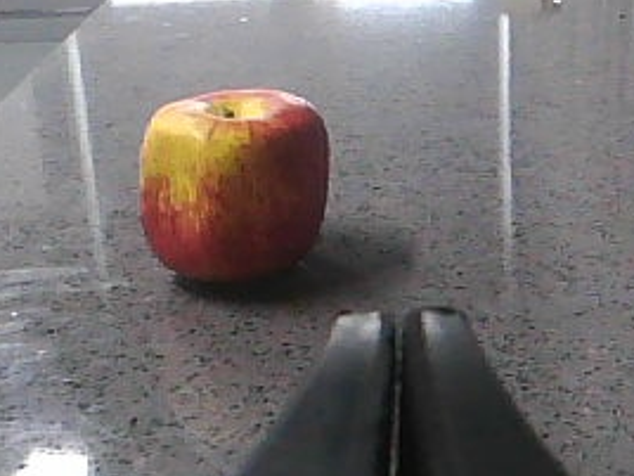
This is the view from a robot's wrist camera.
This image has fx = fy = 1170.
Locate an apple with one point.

233,185

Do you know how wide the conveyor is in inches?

I can't find the conveyor in this picture.

